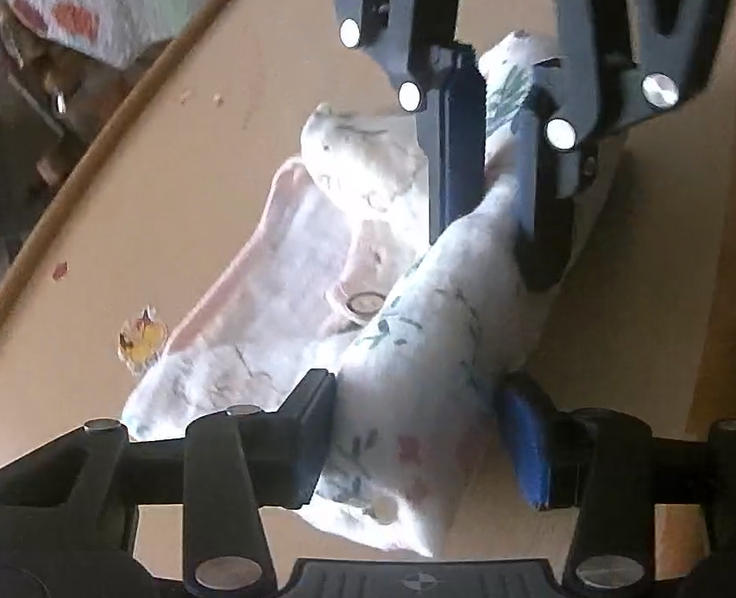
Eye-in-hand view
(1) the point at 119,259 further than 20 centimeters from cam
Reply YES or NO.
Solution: YES
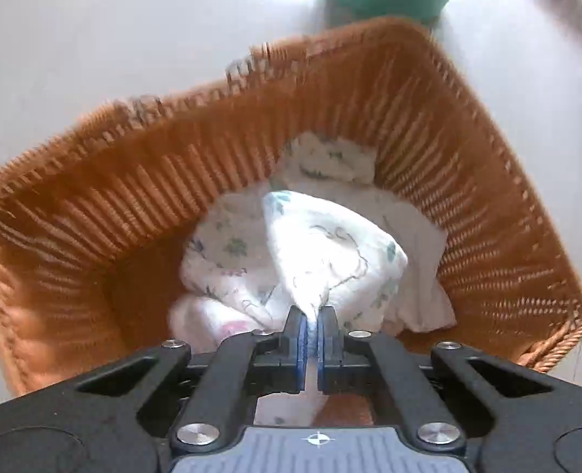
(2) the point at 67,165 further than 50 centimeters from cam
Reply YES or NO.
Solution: NO
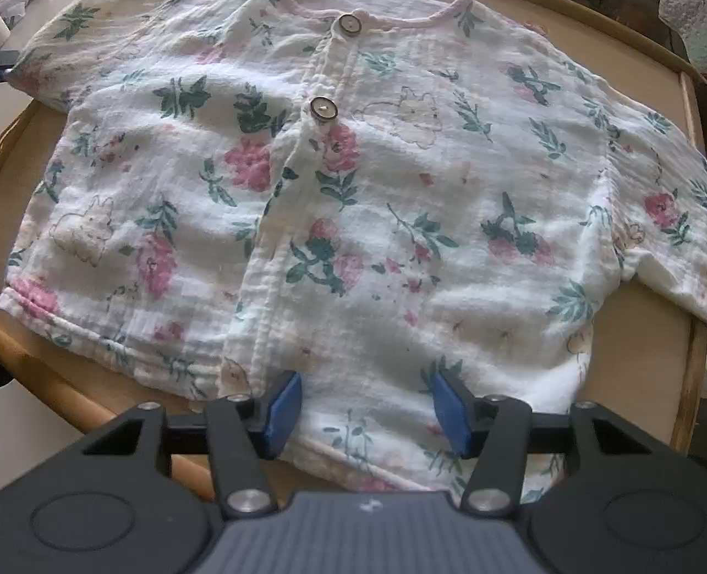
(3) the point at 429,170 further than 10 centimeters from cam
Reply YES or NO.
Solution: YES
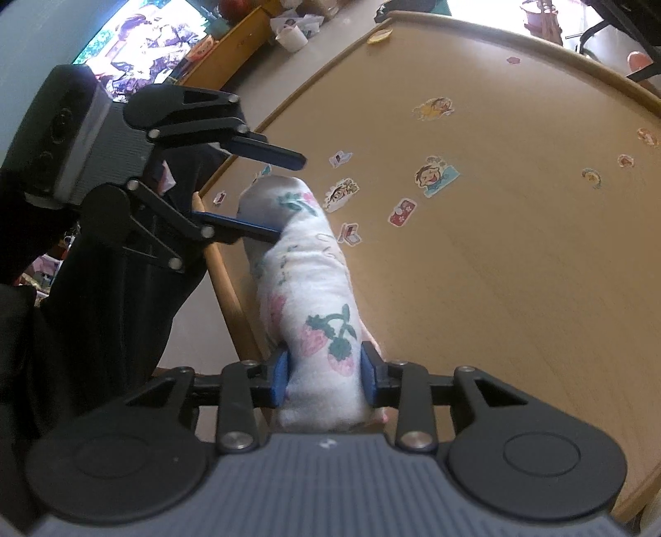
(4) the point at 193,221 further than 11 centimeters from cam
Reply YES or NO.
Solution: YES
